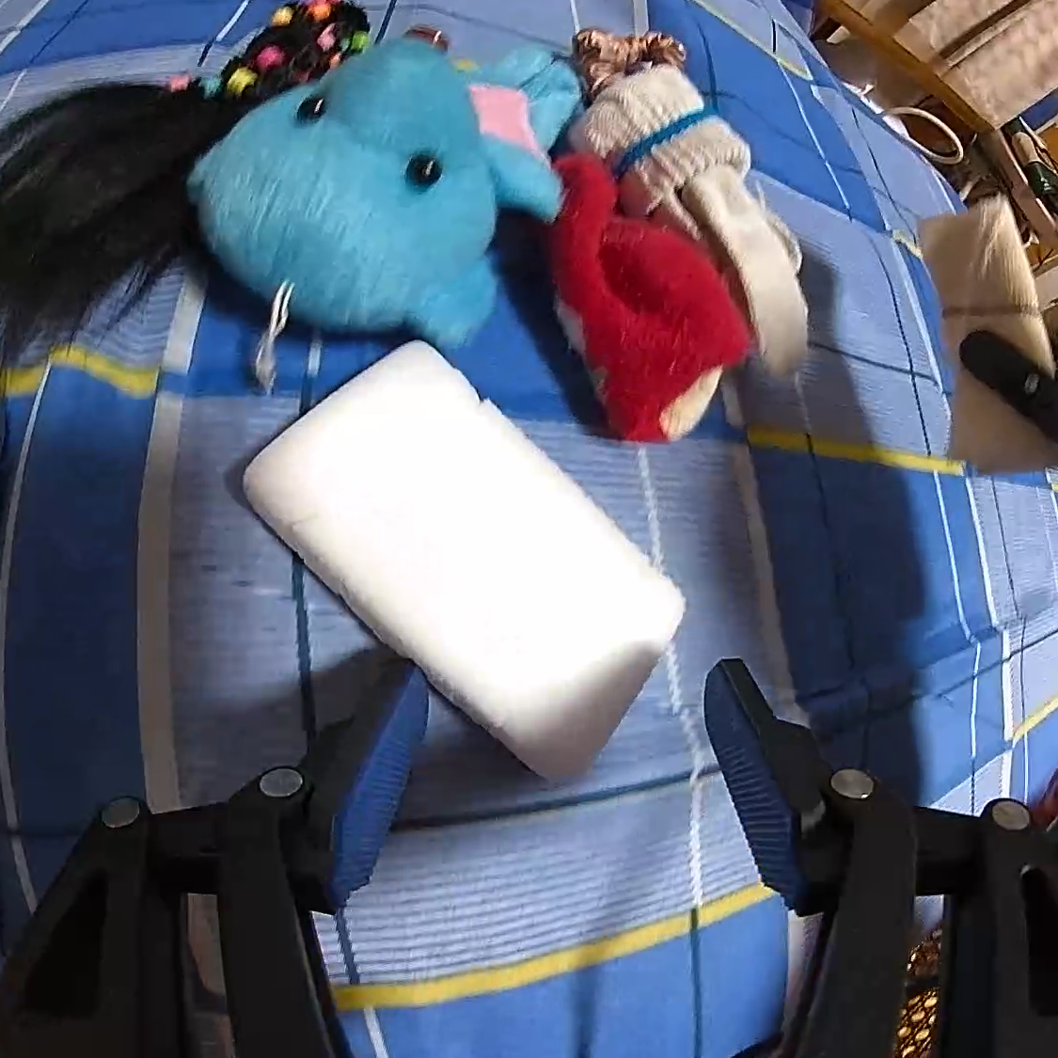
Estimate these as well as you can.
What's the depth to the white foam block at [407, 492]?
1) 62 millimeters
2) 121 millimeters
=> 2
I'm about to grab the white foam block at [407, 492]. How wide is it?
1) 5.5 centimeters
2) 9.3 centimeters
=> 1
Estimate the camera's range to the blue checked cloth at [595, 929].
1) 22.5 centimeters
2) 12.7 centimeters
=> 2
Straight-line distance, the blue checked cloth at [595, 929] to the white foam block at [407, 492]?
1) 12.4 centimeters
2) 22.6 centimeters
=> 1
